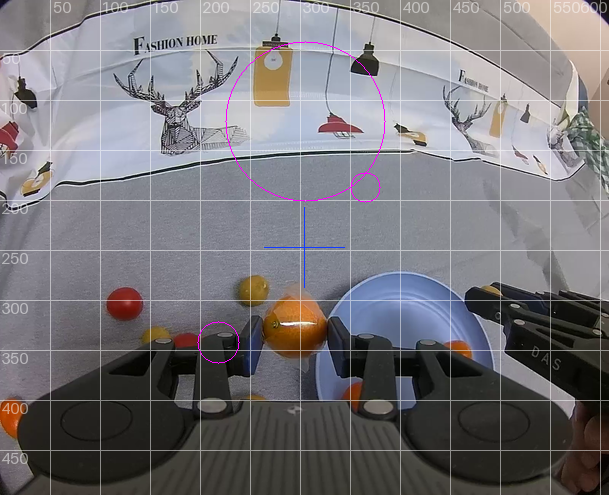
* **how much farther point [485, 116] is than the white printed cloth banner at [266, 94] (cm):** 14.3
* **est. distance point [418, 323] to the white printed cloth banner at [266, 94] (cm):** 40.8
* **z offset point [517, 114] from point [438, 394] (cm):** 51.9
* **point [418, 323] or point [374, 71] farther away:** point [374, 71]
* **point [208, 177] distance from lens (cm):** 32.5
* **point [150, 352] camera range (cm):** 8.3
